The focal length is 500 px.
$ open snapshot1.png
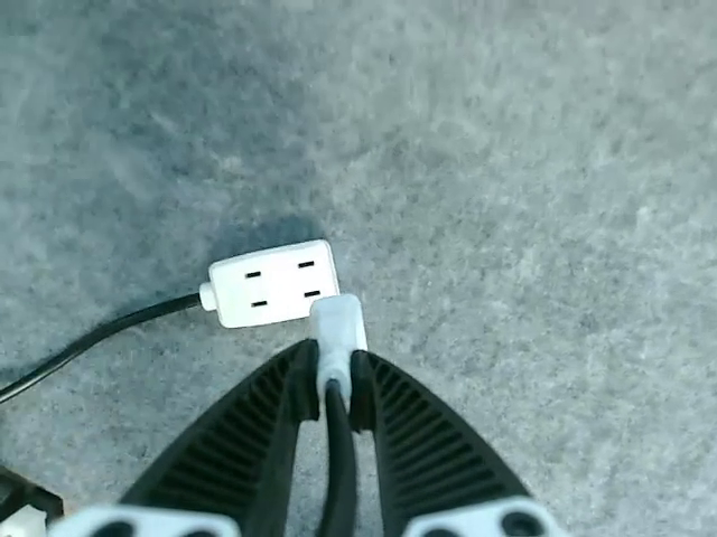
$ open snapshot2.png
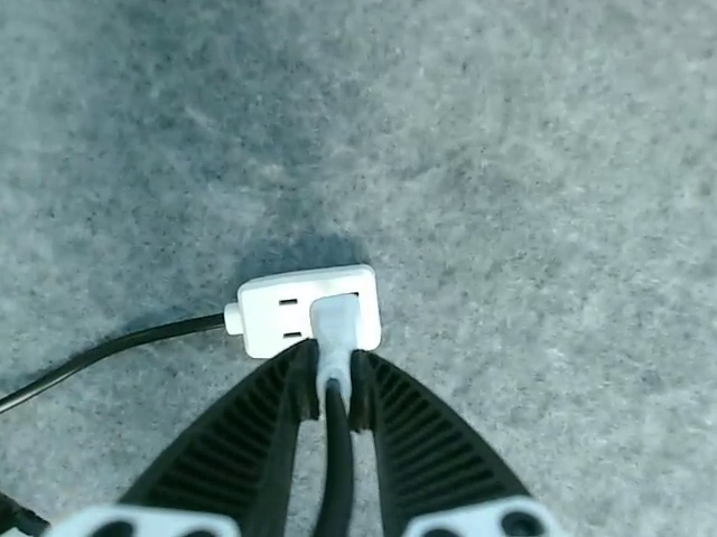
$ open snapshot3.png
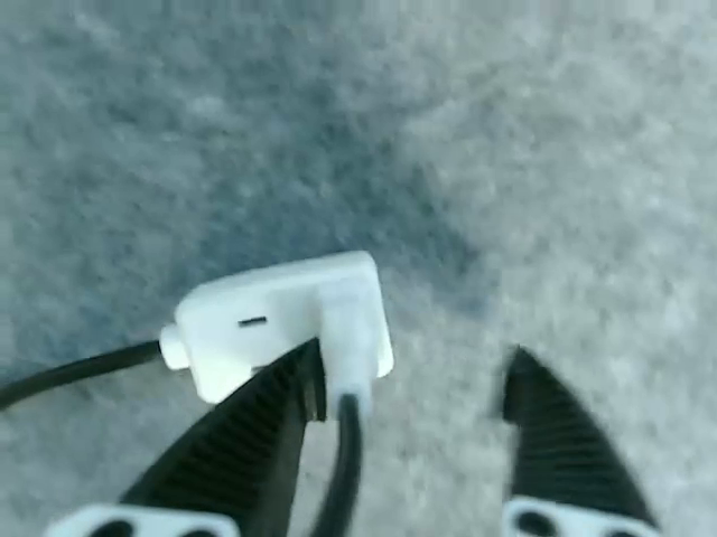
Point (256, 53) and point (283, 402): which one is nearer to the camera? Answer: point (283, 402)
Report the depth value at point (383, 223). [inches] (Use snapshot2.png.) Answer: 7.5
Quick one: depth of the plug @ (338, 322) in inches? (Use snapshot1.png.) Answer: 5.6
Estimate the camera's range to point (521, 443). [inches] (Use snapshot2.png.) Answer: 7.9
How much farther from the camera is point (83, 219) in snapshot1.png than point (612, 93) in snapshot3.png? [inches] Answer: 3.8
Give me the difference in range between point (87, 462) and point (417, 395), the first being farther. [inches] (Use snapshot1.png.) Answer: 4.7
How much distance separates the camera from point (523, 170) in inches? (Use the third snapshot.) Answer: 5.1
